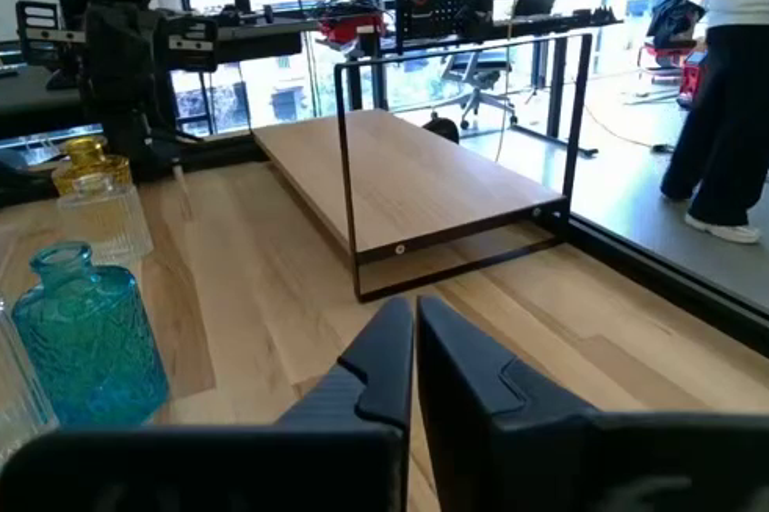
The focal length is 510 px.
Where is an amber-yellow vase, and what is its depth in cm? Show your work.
Position in the image: (88, 162)
Endpoints: (59, 168), (122, 157)
Size in pixels = sqrt((122 - 59)^2 + (168 - 157)^2) = 64 px
Physical size: about 6.2 cm
Distance from the camera = focal length * physical size / size in pixels = 510 * 6.2 / 64 = 49.4 cm
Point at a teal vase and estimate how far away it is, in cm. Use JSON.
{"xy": [80, 318], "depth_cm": 26.3}
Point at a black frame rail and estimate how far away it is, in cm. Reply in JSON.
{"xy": [550, 213], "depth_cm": 46.5}
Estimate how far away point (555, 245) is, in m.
0.46
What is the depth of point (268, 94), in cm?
276.4
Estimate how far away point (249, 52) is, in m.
1.10
